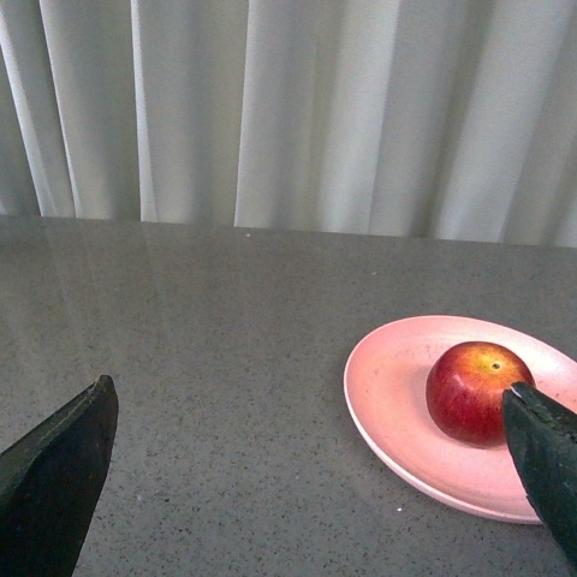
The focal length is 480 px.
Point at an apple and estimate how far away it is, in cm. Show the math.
Pixel: (469, 379)
Edges: (451, 437), (500, 345)
Span in the image = sqrt((500 - 451)^2 + (437 - 345)^2) = 104 px
Actual span ≈ 8.0 cm
Distance from the camera = focal length * actual span / span in the image = 480 * 8.0 / 104 = 36.9 cm
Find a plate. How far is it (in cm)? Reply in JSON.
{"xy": [397, 379], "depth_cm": 44.9}
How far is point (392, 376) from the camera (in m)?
0.45
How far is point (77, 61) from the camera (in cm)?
63.5
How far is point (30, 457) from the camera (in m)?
0.07
